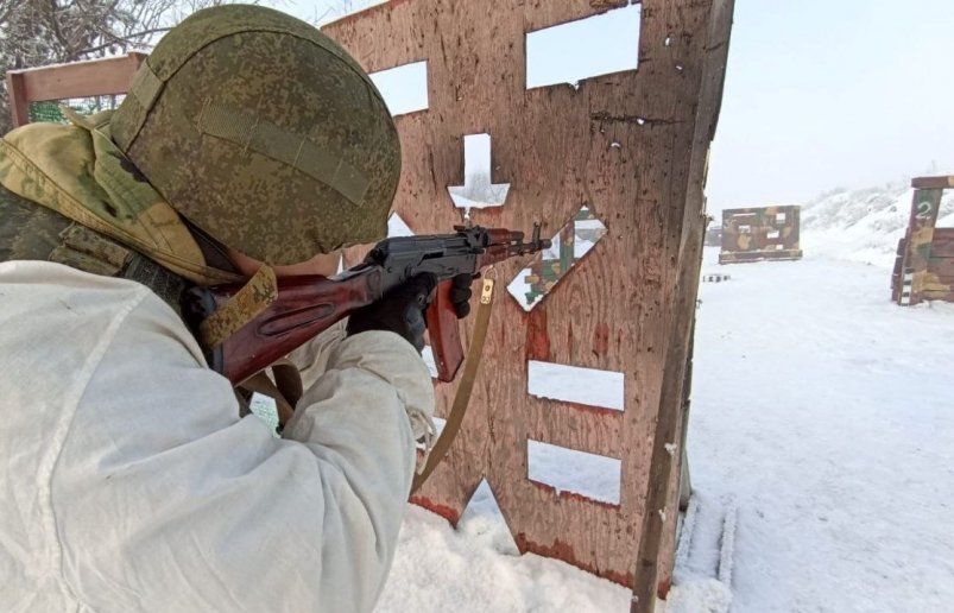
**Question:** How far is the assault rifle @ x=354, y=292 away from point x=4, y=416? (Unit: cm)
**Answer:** 45.6

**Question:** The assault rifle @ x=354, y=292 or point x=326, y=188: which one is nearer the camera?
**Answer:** point x=326, y=188

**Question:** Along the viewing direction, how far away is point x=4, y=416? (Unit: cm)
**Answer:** 61.3

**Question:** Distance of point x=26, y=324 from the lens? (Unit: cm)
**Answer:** 62.7

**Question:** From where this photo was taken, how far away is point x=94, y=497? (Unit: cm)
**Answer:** 61.7

